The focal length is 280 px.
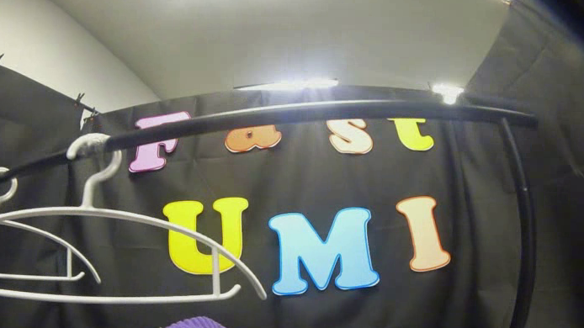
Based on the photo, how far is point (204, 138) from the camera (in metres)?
1.061

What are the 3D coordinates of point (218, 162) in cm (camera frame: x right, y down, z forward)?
(-27.9, -1.0, 100.4)

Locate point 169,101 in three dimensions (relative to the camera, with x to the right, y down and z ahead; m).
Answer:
(-0.556, -0.363, 1.164)

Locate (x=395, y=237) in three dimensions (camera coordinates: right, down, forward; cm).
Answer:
(37.2, 26.6, 86.0)

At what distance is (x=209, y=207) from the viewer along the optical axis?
0.909m

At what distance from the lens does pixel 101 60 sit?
195.4 cm

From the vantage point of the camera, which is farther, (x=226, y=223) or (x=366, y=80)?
(x=366, y=80)

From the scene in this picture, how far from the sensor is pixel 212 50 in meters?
2.324

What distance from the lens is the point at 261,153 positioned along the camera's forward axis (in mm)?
1029

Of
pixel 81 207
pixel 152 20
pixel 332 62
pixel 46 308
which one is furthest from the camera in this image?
pixel 332 62

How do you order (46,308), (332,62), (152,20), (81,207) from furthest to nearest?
(332,62), (152,20), (46,308), (81,207)

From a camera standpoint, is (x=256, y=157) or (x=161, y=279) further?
(x=256, y=157)

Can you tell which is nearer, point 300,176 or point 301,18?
point 300,176

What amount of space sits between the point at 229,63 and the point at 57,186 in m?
2.157

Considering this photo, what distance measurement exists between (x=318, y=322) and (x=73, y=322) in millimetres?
956

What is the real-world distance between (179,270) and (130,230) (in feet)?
0.870

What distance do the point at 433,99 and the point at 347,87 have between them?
0.453 metres

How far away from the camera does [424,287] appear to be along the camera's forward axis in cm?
76.8

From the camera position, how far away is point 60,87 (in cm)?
144.8

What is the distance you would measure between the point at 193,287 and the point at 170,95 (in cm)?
277.7

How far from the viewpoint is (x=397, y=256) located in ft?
2.714

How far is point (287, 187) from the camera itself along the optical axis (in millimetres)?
959

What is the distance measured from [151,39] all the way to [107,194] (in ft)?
6.322
